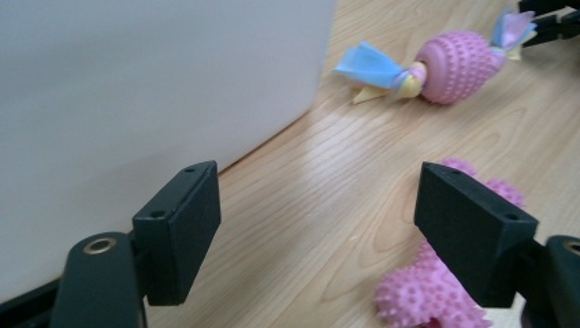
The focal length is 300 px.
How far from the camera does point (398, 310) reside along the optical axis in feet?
0.49

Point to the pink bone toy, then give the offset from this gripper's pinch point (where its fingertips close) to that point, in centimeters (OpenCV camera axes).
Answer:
(438,287), offset (6.6, 5.7, 3.8)

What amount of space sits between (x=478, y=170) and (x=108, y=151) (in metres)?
0.24

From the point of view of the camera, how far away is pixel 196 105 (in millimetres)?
138

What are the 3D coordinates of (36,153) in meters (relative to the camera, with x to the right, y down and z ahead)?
(-0.085, -0.003, 0.099)

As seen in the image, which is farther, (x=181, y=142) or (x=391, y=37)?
(x=391, y=37)

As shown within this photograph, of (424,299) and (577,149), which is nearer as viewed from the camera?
(424,299)

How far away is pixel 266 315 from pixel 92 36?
0.490 feet

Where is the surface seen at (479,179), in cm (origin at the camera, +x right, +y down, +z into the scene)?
(14.2, 1.2, 21.9)

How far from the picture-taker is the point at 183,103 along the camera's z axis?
0.13 meters

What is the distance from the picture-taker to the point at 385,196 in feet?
0.68

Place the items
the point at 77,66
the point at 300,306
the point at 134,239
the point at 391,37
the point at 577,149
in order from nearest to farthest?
the point at 134,239, the point at 77,66, the point at 300,306, the point at 577,149, the point at 391,37

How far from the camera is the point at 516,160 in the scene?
23.2cm

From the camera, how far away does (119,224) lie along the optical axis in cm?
16.2

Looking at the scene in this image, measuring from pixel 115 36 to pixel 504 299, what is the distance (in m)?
0.13

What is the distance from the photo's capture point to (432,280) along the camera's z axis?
152mm

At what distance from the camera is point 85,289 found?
2.02 inches

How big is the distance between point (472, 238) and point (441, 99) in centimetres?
19.6
